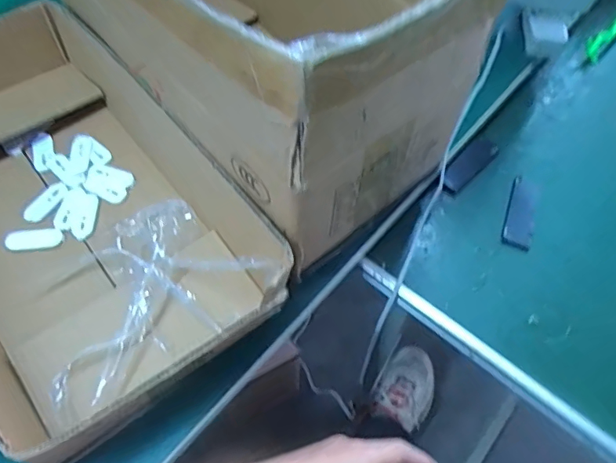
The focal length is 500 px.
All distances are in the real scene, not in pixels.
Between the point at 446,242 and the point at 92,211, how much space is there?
368mm

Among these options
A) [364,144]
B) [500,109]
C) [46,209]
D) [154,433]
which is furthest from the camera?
[500,109]

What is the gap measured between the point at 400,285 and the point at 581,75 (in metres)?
0.457

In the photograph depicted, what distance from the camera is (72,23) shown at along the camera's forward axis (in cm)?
51.2

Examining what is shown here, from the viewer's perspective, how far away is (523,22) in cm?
70.1

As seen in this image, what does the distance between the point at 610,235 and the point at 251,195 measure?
0.410 m

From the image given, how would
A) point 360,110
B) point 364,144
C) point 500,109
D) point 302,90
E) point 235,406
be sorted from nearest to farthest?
point 302,90 → point 360,110 → point 364,144 → point 500,109 → point 235,406

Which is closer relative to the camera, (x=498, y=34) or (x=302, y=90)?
(x=302, y=90)

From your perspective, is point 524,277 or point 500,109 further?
point 500,109

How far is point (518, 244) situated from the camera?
1.779 ft

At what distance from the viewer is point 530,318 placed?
1.640ft

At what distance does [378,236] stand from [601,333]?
23.4 centimetres

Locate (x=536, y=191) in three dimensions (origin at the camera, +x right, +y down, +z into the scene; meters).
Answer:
(0.268, -0.046, 0.586)

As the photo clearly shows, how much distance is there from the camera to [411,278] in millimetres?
517

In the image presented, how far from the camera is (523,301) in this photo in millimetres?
508

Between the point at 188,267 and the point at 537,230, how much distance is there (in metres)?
0.375

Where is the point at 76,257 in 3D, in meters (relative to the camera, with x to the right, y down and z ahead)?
(-0.217, 0.025, 0.468)

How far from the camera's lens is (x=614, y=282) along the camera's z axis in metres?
0.517

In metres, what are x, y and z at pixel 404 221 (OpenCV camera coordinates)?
(0.105, -0.011, 0.547)

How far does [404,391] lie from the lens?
3.304 ft

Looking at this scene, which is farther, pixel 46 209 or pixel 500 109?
pixel 500 109

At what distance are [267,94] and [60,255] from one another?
0.990 feet

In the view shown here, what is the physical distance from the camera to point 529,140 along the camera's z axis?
2.082 feet
